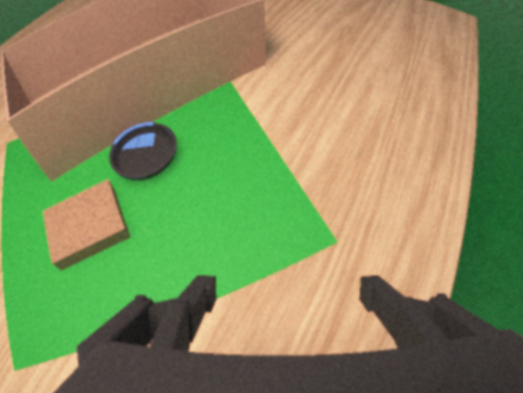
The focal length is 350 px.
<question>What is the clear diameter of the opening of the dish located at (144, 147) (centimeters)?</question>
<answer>roughly 7.4cm</answer>
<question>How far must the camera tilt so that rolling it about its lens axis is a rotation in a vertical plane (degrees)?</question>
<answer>roughly 57 degrees</answer>
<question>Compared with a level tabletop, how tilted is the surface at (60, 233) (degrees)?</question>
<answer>roughly 0 degrees</answer>
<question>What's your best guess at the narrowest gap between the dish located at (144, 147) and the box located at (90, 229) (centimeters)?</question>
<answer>roughly 1.2cm</answer>
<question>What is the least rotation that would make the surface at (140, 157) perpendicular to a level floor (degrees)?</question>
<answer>roughly 90 degrees</answer>
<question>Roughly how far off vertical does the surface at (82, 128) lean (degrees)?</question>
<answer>roughly 0 degrees</answer>
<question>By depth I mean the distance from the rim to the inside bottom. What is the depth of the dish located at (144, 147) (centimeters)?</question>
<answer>roughly 1.1cm</answer>
